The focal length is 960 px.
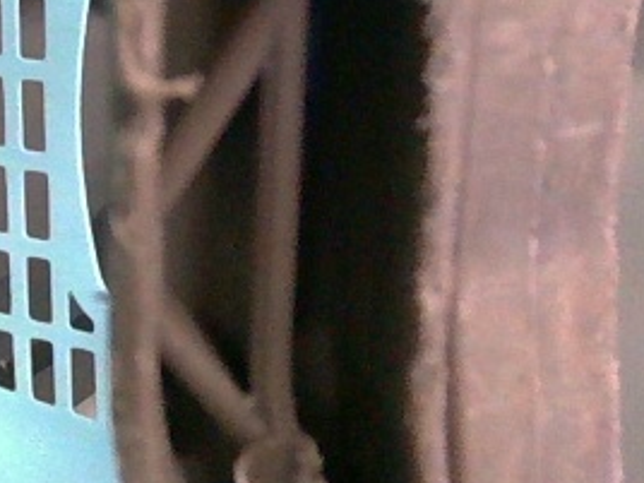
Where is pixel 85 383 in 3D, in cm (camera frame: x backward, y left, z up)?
(-30.1, 7.5, -4.4)

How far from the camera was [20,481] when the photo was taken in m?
0.291

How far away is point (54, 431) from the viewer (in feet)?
0.997

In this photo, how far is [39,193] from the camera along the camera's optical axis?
0.280 meters

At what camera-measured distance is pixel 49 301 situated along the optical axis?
293 millimetres

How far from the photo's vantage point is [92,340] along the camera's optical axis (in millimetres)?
289

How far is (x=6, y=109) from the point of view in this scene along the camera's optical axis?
0.897 feet

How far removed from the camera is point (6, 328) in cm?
30.3

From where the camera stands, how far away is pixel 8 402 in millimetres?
310

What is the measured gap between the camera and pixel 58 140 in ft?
0.882
